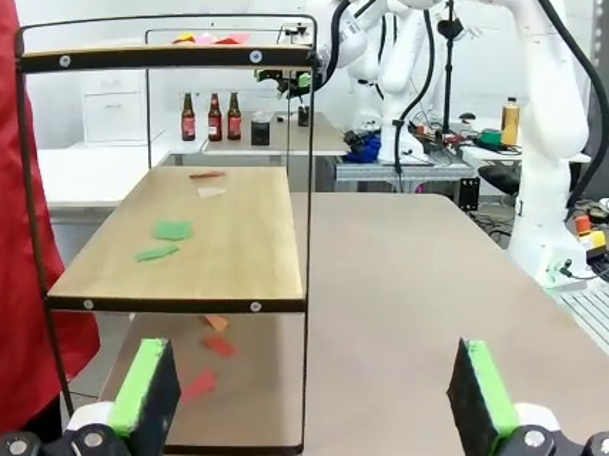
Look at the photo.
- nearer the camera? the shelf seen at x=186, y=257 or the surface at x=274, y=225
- the shelf seen at x=186, y=257
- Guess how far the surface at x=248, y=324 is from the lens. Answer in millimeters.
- 652 millimeters
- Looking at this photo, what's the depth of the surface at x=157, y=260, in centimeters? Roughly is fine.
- 44 centimeters
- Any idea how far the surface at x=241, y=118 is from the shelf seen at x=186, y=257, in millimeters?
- 1869 millimeters
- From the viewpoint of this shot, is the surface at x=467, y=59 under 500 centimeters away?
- yes
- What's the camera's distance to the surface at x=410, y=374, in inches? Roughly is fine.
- 22 inches
